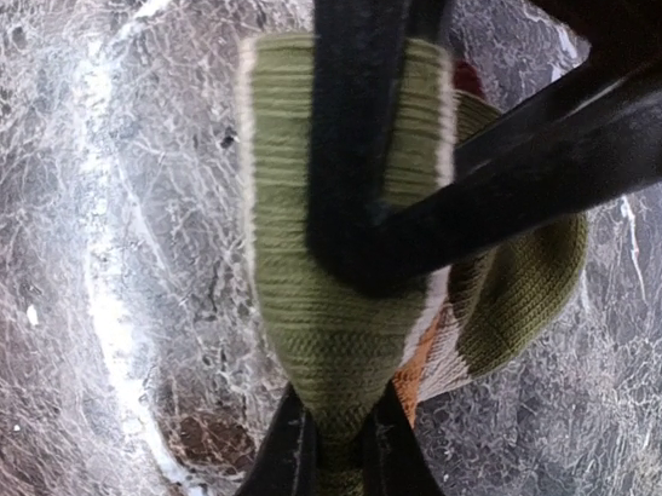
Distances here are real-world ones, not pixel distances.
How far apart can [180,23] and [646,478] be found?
260 millimetres

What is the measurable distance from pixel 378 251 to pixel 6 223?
92mm

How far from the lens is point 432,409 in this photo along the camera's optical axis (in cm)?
10.9

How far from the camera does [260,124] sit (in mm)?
61

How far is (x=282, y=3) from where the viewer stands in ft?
0.319

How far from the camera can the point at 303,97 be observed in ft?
0.191

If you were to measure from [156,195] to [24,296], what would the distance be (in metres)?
0.044

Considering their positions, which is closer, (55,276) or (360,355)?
(360,355)

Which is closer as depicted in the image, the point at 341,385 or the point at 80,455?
the point at 341,385

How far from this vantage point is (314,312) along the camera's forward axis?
0.215ft

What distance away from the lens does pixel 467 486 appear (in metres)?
0.113

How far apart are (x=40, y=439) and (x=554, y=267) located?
0.141 metres

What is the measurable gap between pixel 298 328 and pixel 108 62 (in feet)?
0.269

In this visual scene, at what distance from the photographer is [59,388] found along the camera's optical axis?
0.286 feet

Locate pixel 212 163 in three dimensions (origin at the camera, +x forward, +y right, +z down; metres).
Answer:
(0.095, -0.028, -0.020)

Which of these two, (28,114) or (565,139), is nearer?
(565,139)

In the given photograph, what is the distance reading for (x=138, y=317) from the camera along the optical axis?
0.092 metres

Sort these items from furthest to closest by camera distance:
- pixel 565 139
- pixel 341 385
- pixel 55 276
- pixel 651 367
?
pixel 651 367
pixel 55 276
pixel 341 385
pixel 565 139

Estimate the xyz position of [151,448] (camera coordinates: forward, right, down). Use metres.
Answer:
(0.093, -0.047, 0.052)

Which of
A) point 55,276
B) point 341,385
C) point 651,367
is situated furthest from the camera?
point 651,367

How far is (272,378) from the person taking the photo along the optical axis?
0.099 metres

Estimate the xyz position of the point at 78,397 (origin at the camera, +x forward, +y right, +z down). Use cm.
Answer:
(8.8, -6.5, 3.8)

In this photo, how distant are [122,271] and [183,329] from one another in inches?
0.80
